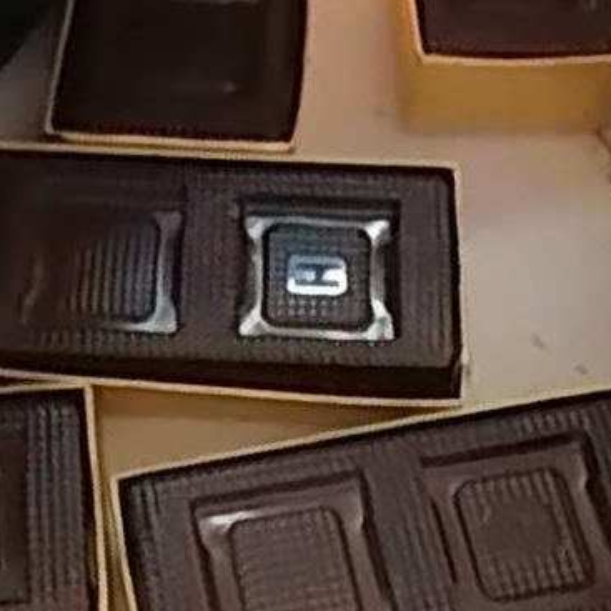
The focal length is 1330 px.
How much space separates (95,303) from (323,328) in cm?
5.1

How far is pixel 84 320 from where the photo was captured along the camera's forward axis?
0.294 metres

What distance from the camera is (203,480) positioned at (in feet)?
0.895

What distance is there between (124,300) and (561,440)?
100mm

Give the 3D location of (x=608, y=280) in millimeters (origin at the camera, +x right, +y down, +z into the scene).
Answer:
(76, -6, 337)

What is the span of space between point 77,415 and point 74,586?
37 millimetres

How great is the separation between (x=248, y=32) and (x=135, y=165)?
5.3 centimetres

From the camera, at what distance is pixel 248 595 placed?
0.264 m

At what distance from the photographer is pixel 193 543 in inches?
10.40

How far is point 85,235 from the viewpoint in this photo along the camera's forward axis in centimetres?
30.4

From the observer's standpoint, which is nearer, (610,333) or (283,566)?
(283,566)

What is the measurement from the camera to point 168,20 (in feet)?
1.113

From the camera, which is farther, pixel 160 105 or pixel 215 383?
pixel 160 105

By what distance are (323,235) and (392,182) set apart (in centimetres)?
2.0

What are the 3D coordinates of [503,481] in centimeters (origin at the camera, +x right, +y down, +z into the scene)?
(4.1, 3.7, 27.8)

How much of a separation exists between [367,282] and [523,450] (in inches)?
2.04

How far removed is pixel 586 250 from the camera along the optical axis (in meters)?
0.342

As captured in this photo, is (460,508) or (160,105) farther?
(160,105)

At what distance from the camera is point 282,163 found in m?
0.311

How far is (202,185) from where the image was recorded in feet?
1.006

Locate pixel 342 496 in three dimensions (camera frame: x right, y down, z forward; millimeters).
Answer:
(8, 39, 273)
